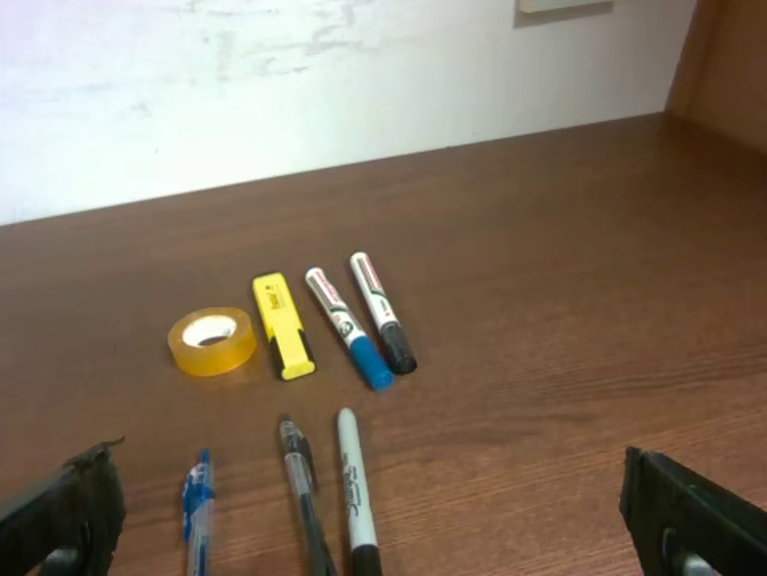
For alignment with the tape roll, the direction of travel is left.
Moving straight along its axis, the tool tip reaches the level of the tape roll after 10 inches.
